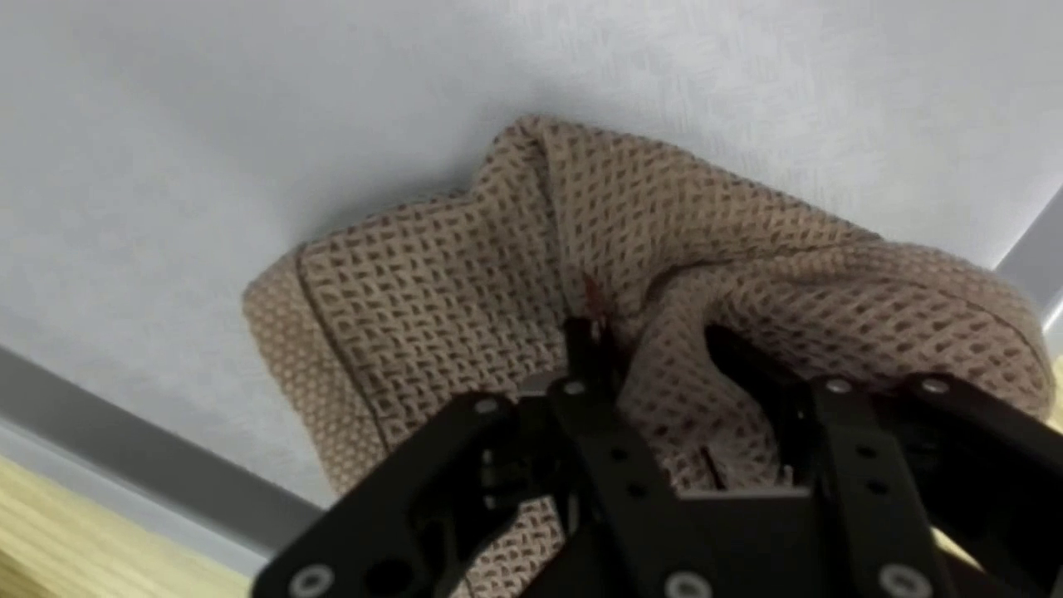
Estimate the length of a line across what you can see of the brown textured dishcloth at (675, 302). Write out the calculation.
True span ≈ 18.4 cm
Endpoints: (244, 305), (1025, 301)
Span in the image = √((1025 − 244)² + (305 − 301)²) = 781 px
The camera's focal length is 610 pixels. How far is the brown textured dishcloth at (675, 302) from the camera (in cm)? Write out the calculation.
Depth = focal length × true span ÷ span in the image = 610 × 18.4 ÷ 781 = 14.4 cm
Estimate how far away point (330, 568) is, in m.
0.08
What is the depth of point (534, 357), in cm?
15.9
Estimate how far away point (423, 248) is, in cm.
15.2
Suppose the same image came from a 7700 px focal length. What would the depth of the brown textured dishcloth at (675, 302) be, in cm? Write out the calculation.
Depth = focal length × true span ÷ span in the image = 7700 × 18.4 ÷ 781 = 181.4 cm
